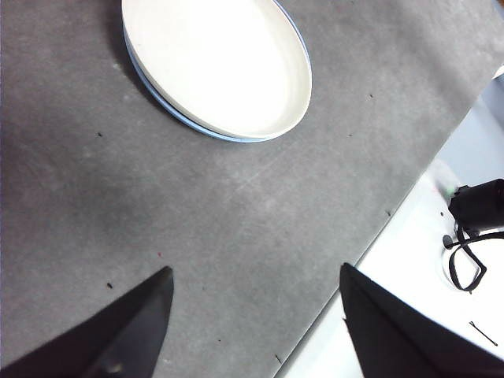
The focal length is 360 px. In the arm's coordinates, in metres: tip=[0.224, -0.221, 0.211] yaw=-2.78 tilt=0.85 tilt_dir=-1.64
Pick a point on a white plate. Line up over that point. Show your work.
White plate: pixel (226, 61)
Spot straight below the gripper: (157, 310)
Error right in the image ≈ 0.043 m
Error up in the image ≈ 0.251 m
Image right, in the arm's axes = (cos(yaw), sin(yaw)) = (cos(-2.78), sin(-2.78)) = (-0.935, -0.354)
Image up, in the arm's axes = (-sin(yaw), cos(yaw)) = (0.354, -0.935)
Move = error right × image right + error up × image up = 0.043 × (-0.935, -0.354) + 0.251 × (0.354, -0.935) = (0.049, -0.250) m
Goal = tip + move = (0.224, -0.221) + (0.049, -0.250) = (0.273, -0.471) m
Distance to move = √(0.049² + (-0.250)²) = 0.255 m
Lined up before the move (within 0.02 m)? 0.255 ≥ 0.02, so no
